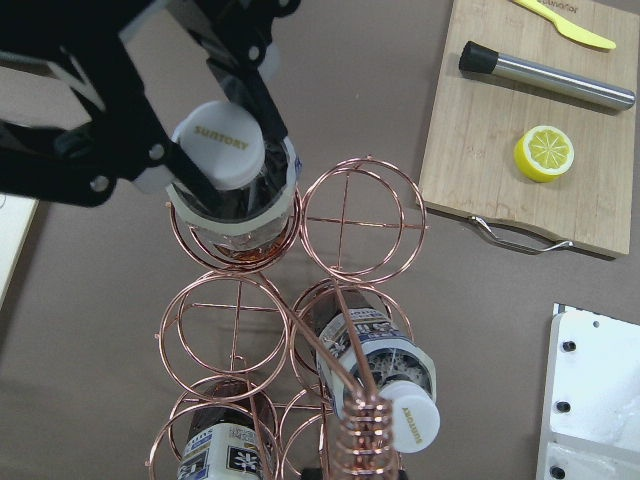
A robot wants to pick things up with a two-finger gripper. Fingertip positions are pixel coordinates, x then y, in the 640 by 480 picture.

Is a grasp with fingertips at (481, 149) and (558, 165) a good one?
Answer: No

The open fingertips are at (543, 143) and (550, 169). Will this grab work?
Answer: No

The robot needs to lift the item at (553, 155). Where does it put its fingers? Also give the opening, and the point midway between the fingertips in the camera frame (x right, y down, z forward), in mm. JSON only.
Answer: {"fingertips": [[516, 130], [564, 183]], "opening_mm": 79, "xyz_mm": [243, -95, 514]}

